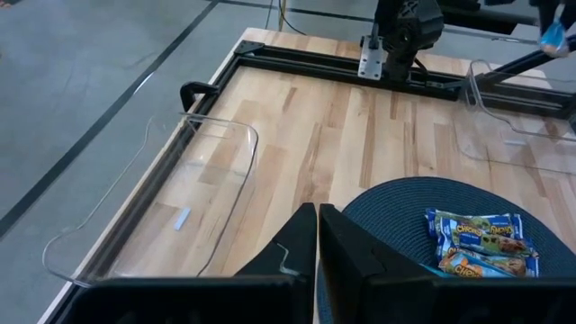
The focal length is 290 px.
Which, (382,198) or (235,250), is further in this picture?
(382,198)

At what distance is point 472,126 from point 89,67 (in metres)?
2.66

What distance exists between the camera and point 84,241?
1.328 feet

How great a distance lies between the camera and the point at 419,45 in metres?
0.56

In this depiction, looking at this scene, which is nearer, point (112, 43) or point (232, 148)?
point (232, 148)

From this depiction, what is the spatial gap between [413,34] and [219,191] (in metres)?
0.46

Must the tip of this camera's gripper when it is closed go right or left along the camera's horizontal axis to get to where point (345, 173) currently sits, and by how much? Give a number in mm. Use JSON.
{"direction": "right", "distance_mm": 86}

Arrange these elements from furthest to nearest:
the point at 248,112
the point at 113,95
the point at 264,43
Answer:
1. the point at 113,95
2. the point at 264,43
3. the point at 248,112

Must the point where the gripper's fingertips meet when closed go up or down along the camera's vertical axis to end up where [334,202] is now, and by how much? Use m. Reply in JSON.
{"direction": "down", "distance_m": 0.043}

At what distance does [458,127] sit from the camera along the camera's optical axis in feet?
1.94

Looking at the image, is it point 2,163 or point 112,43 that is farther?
point 112,43

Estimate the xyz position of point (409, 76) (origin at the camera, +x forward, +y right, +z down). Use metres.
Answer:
(0.664, 0.273, -0.201)

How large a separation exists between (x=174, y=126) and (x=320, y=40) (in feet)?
1.53

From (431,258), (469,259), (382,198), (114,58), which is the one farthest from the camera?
(114,58)

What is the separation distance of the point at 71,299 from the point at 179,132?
302 mm

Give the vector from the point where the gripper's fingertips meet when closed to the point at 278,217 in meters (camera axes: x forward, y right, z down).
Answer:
(0.347, -0.029, 0.063)

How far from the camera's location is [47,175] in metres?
1.64

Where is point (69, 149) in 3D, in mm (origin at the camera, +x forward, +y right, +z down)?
(1754, -1342, -91)

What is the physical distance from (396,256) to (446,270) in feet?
1.22

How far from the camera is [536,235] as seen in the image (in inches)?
17.27

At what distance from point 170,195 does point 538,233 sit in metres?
0.58

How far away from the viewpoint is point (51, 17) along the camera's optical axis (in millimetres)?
2753

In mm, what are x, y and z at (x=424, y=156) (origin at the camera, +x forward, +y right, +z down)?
(541, 249, -16)

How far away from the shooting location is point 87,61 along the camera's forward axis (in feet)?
7.60

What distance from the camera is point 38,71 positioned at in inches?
87.88

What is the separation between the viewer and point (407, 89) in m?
0.65

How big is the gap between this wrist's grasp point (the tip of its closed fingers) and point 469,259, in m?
0.36
